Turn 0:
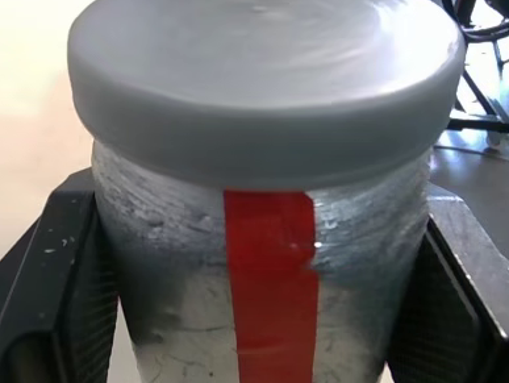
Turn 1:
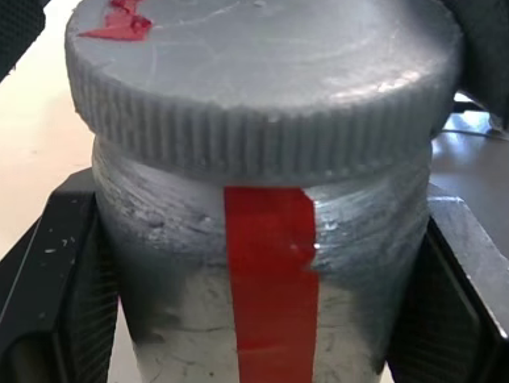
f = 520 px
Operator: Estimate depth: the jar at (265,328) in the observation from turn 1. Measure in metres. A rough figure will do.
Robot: 0.07 m.
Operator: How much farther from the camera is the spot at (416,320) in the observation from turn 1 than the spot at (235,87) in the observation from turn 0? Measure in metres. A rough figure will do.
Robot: 0.02 m.
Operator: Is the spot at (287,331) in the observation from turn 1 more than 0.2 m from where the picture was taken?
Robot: Nope.
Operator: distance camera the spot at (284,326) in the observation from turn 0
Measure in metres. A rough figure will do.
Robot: 0.07 m.
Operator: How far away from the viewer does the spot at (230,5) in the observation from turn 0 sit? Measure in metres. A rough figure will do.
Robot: 0.07 m.
